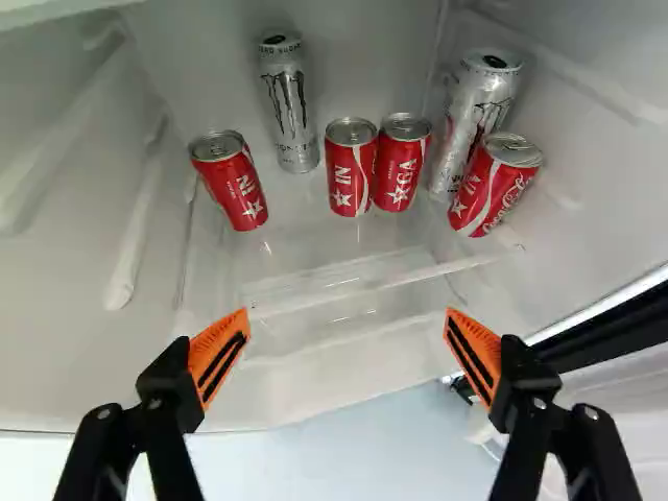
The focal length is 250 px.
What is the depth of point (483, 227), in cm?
28.5
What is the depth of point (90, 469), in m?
0.080
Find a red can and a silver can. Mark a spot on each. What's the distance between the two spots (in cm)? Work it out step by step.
Red can: at (506, 161), depth ≈ 22.6 cm
Silver can: at (284, 91), depth ≈ 28.4 cm
Difference in the image plane ≈ 24.1 cm
Depth difference = 28.4 - 22.6 = 5.8 cm
Straight-line distance = √(difference in the image plane² + depth difference²) = √(24.1² + 5.8²) = 24.8 cm
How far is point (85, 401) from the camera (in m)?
0.144
